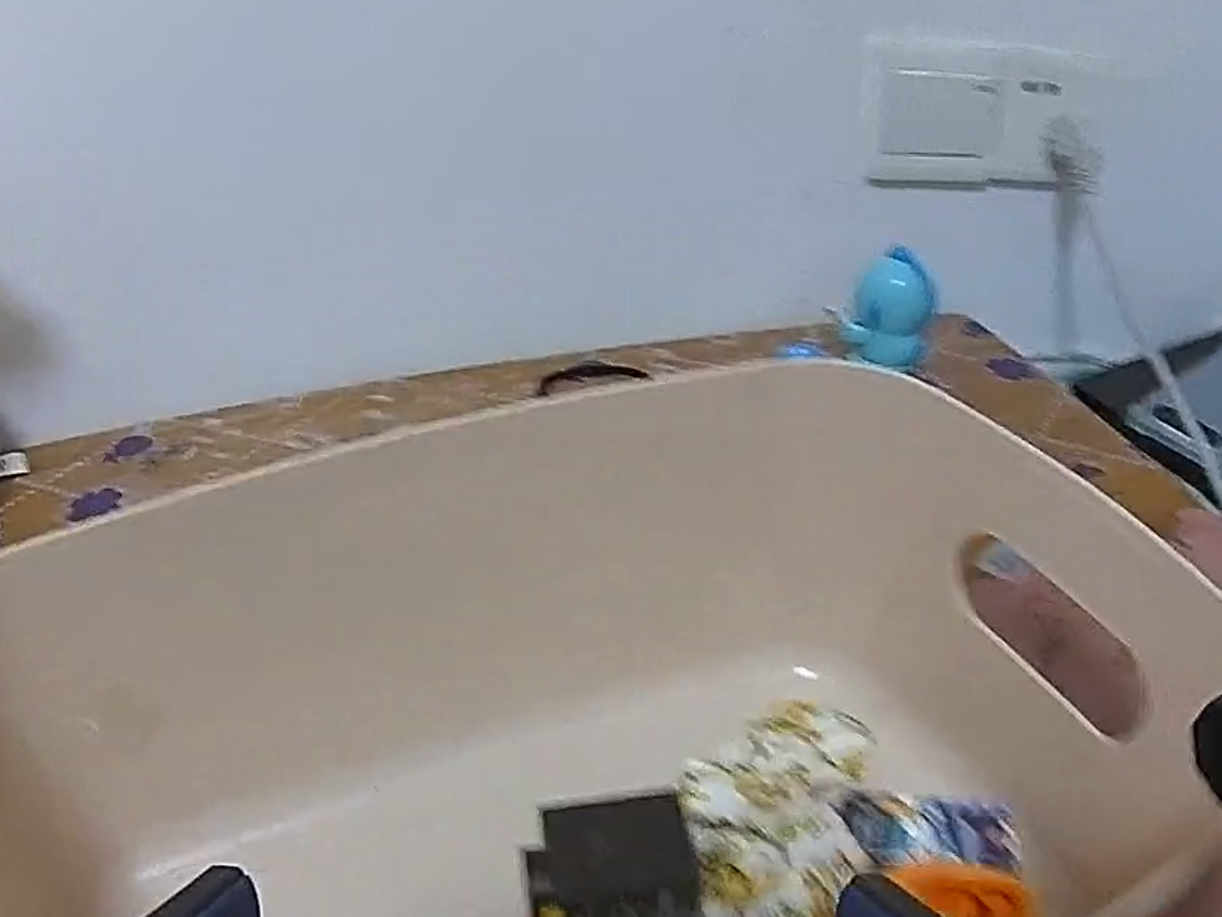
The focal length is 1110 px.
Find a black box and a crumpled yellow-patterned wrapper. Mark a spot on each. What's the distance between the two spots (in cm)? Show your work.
Black box: at (611, 879), depth ≈ 27.8 cm
Crumpled yellow-patterned wrapper: at (766, 827), depth ≈ 28.9 cm
Gap in the image plane ≈ 4.4 cm
Depth gap = 28.9 - 27.8 = 1.1 cm
Total distance = √(gap in the image plane² + depth gap²) = √(4.4² + 1.1²) = 4.5 cm
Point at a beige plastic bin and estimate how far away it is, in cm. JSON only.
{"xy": [403, 575], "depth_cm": 30.9}
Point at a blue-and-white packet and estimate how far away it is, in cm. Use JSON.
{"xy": [944, 834], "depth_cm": 28.6}
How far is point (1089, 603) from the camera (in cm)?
26.3
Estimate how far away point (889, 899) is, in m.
0.130
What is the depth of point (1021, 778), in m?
0.297
